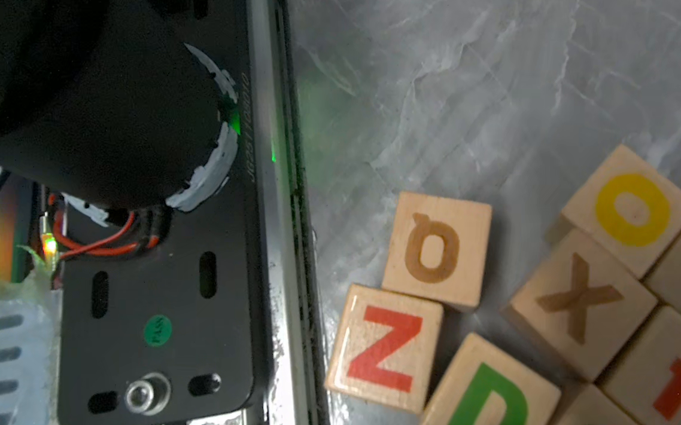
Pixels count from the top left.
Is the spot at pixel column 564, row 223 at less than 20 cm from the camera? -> Yes.
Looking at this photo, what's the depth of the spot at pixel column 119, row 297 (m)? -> It's about 0.153 m away.
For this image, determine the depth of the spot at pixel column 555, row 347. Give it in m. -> It's roughly 0.100 m from the lens.
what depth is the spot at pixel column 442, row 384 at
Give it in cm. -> 10.5 cm or so.
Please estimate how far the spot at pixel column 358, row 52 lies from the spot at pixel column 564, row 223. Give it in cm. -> Around 10.7 cm.
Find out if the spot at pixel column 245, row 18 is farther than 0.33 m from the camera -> No.
